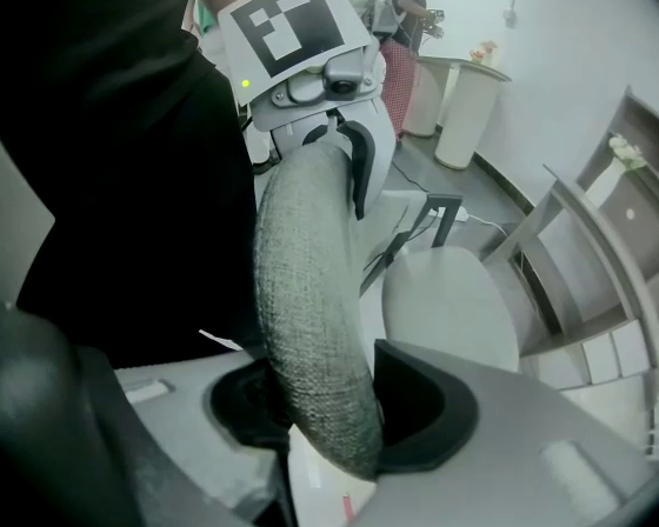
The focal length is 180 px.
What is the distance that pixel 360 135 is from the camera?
0.142 meters

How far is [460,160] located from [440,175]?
27.9 centimetres

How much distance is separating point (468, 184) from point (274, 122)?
1477 mm

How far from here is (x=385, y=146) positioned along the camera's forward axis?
13.7 cm

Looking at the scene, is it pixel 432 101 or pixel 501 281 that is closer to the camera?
pixel 501 281

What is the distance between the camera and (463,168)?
3.638 ft

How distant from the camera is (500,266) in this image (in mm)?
930

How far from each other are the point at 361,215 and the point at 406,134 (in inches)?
77.42

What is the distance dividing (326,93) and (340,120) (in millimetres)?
29

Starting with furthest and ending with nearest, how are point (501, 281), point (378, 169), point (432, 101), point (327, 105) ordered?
point (432, 101)
point (501, 281)
point (378, 169)
point (327, 105)

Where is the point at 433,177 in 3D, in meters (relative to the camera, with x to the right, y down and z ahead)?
(0.739, -0.614, 1.051)

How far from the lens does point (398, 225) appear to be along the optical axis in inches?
8.31

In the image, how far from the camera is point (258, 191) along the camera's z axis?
0.967 metres

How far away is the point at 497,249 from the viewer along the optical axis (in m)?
0.797

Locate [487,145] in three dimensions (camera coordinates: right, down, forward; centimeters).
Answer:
(137.0, -102.0, 100.1)

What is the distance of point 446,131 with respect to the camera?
0.973 meters

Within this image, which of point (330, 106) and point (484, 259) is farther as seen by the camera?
point (484, 259)

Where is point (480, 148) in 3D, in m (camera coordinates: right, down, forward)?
(1.366, -1.034, 1.088)

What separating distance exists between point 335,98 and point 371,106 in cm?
3.2

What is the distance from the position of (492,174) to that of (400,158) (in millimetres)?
848

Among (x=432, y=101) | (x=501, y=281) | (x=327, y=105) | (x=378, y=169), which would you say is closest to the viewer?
(x=327, y=105)

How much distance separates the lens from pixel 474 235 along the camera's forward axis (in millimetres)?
823
